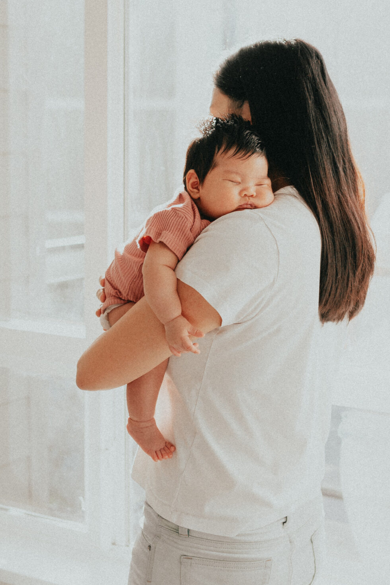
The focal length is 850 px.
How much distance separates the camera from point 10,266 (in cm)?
219

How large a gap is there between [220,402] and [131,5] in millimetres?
1090

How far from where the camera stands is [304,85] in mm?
1206

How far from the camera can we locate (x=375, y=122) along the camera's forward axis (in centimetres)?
166

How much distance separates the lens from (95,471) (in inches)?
82.3

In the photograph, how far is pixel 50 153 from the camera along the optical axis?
6.83ft

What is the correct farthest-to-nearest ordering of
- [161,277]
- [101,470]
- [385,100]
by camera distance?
[101,470]
[385,100]
[161,277]

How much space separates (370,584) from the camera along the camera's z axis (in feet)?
5.90

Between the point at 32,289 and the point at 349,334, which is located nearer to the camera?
the point at 349,334

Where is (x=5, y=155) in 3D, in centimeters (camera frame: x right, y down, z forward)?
(-48, -35, 215)

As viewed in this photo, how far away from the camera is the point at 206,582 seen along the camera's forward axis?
1244 mm

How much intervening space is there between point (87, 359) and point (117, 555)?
1017 millimetres

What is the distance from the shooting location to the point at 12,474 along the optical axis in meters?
2.27

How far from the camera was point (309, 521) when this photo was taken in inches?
52.8

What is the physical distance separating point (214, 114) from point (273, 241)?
0.86 feet

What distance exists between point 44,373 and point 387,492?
891mm

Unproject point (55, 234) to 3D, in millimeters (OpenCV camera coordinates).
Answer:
(-343, -145, 2102)

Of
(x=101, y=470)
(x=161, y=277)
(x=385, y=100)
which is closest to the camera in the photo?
(x=161, y=277)

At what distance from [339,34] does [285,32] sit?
124mm

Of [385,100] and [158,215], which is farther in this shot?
[385,100]

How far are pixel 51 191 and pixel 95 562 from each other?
0.90 meters

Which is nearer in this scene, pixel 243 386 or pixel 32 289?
pixel 243 386

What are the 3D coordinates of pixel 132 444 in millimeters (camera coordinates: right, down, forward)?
(-148, 356, 2044)
